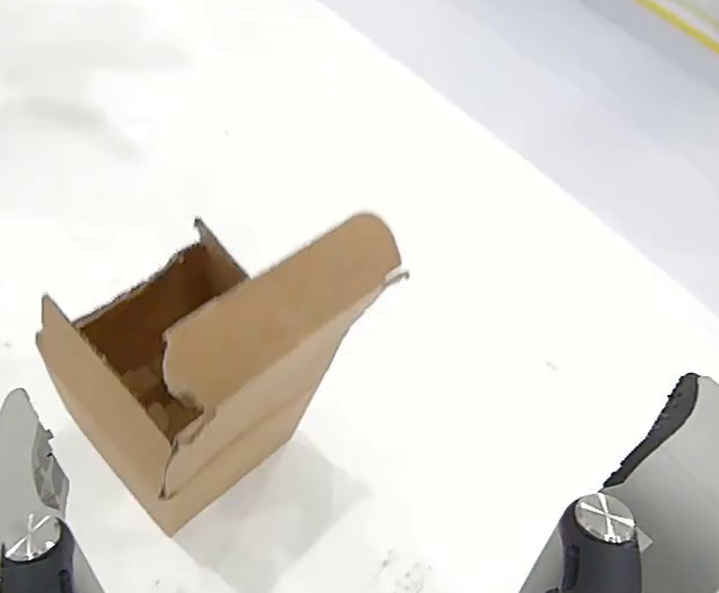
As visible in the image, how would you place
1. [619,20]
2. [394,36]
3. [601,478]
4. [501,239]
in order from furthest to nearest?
[619,20]
[394,36]
[501,239]
[601,478]

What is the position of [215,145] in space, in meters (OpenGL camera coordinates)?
(-0.110, 0.106, -0.413)

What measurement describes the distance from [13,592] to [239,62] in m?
0.47

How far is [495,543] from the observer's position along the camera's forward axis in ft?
0.93

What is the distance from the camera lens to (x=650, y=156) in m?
1.84

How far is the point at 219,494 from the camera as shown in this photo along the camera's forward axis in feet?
0.85

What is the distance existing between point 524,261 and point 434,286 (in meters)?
0.08

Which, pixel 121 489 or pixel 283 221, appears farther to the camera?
pixel 283 221

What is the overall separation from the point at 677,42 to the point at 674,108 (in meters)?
0.53

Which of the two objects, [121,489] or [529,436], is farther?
[529,436]

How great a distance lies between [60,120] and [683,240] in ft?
5.45

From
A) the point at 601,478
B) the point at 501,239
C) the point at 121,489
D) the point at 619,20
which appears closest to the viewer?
the point at 121,489

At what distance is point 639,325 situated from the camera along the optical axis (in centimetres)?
39.8

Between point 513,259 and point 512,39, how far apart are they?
1929 mm

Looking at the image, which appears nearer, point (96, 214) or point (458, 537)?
point (458, 537)

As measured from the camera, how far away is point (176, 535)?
0.821 feet

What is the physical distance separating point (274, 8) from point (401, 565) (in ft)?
1.63

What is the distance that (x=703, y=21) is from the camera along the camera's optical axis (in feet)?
8.29

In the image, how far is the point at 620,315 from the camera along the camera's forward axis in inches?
15.79

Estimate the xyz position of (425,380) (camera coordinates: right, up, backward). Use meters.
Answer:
(0.034, -0.053, -0.333)

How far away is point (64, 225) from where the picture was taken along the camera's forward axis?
34.3 centimetres

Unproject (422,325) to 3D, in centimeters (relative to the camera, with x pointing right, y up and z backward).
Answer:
(3.4, -2.2, -35.7)

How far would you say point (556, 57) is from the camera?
81.83 inches
